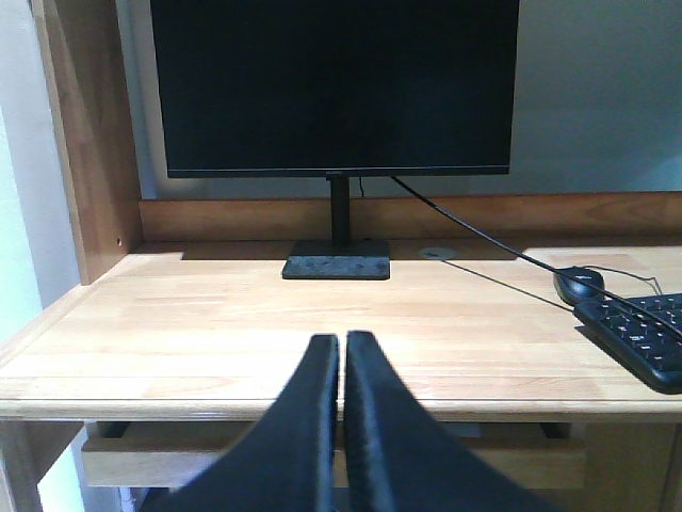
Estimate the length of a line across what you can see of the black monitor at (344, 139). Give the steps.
Physical span: about 54.0 cm
Opposite edges: (164, 139), (510, 139)
Apparent span = 510 - 164 = 346 px
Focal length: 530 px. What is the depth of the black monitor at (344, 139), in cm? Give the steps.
Depth = focal length * physical span / apparent span = 530 * 54.0 / 346 = 82.7 cm
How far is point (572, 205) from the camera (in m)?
1.004
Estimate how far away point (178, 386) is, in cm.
55.5
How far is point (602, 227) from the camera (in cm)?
101.1
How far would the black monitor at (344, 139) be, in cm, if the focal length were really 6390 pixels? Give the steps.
Depth = focal length * physical span / apparent span = 6390 * 54.0 / 346 = 997.3 cm
